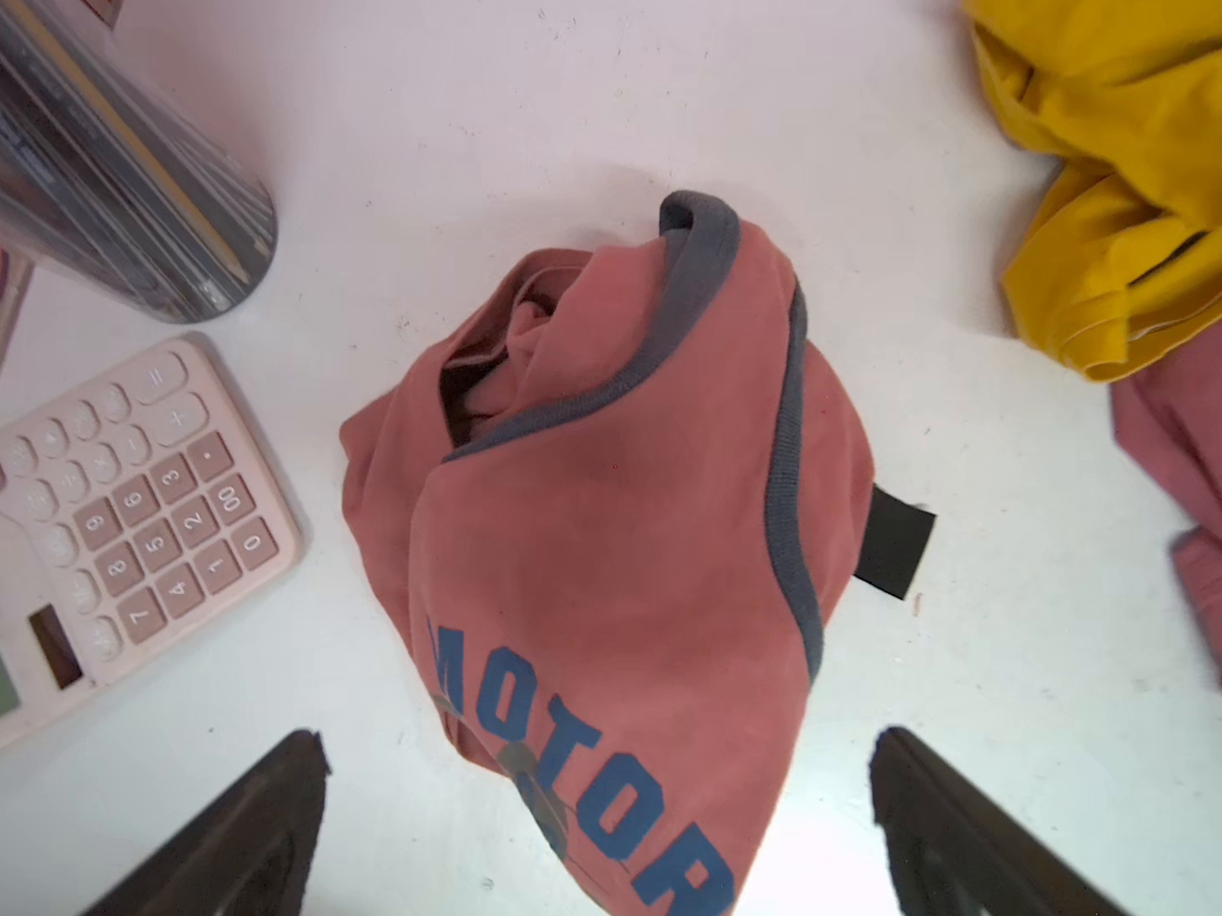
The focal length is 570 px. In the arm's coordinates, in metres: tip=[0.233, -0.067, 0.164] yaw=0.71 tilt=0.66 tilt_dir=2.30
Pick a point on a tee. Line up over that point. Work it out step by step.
Tee: at (613, 516)
Going straight down, the gripper lands at: (588, 688)
Error right in the image ≈ 0.007 m
Error up in the image ≈ 0.045 m
Image right, in the arm's axes = (cos(yaw), sin(yaw)) = (cos(0.71), sin(0.71)) = (0.758, 0.652)
Image up, in the arm's axes = (-sin(yaw), cos(yaw)) = (-0.652, 0.758)
Move = error right × image right + error up × image up = 0.007 × (0.758, 0.652) + 0.045 × (-0.652, 0.758) = (-0.024, 0.039) m
Goal = tip + move = (0.233, -0.067) + (-0.024, 0.039) = (0.209, -0.028) m
Length of the move = √((-0.024)² + 0.039²) = 0.046 m
Already lined up (within 0.02 m)? 0.046 ≥ 0.02, so no
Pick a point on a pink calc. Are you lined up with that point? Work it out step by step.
Pink calc: at (70, 542)
Going straight down, the gripper lands at: (588, 688)
Error right in the image ≈ -0.220 m
Error up in the image ≈ 0.042 m
Image right, in the arm's axes = (cos(yaw), sin(yaw)) = (cos(0.71), sin(0.71)) = (0.758, 0.652)
Image up, in the arm's axes = (-sin(yaw), cos(yaw)) = (-0.652, 0.758)
Move = error right × image right + error up × image up = -0.220 × (0.758, 0.652) + 0.042 × (-0.652, 0.758) = (-0.194, -0.112) m
Goal = tip + move = (0.233, -0.067) + (-0.194, -0.112) = (0.039, -0.179) m
Length of the move = √((-0.194)² + (-0.112)²) = 0.224 m
Lined up (within 0.02 m)? 0.224 ≥ 0.02, so no
